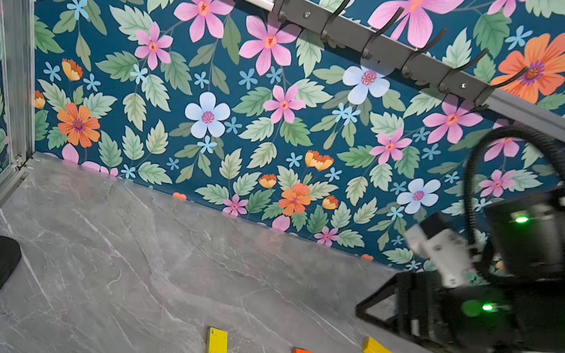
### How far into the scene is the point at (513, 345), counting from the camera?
The point at (513, 345) sits 321 mm from the camera.

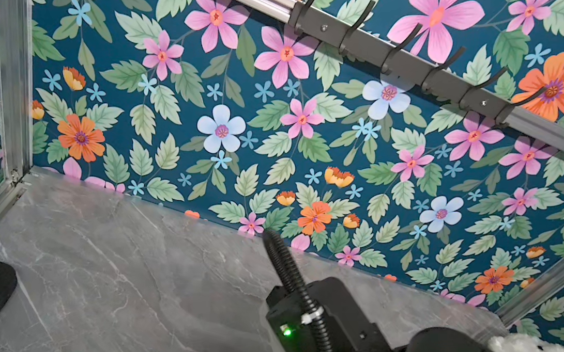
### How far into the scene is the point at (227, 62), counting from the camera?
The point at (227, 62) sits 591 mm from the camera.

